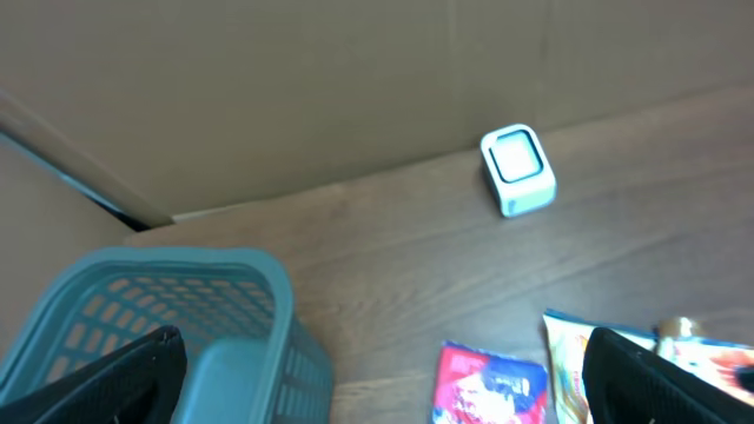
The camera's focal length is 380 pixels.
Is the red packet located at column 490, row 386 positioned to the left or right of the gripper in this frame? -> right
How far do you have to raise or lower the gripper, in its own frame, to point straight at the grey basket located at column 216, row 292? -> down: 21.2 cm
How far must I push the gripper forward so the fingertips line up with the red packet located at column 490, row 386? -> 25.7 cm
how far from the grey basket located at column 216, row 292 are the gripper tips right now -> 41.1 cm
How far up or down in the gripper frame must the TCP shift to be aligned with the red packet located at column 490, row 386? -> down: 32.7 cm
